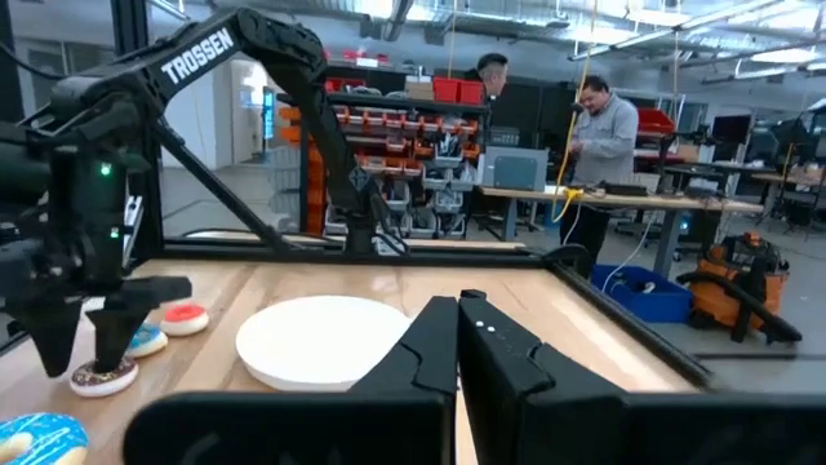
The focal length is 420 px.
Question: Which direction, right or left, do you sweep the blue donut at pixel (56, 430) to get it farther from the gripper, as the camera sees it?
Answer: left

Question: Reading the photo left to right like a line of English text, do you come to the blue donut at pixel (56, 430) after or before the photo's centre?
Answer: before

